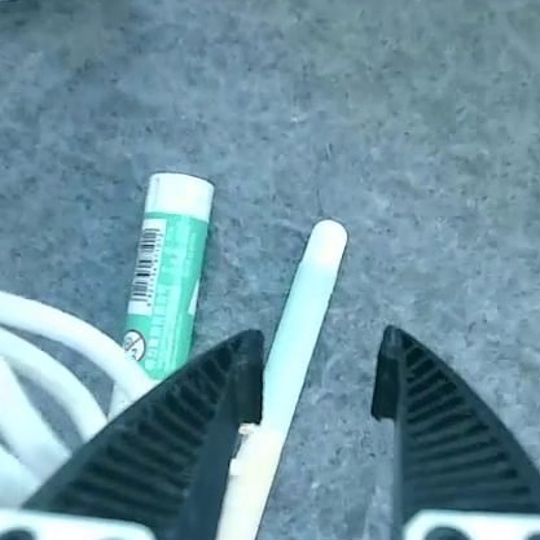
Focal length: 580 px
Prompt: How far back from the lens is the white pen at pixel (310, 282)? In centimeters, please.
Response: ~17.2 centimeters

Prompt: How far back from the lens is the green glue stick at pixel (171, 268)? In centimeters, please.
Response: ~16.8 centimeters

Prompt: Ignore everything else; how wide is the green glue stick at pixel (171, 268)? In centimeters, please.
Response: ~1.9 centimeters

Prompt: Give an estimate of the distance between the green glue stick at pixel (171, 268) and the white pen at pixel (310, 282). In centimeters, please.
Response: ~4.0 centimeters

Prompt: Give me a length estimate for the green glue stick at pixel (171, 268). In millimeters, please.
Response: ~58 millimeters

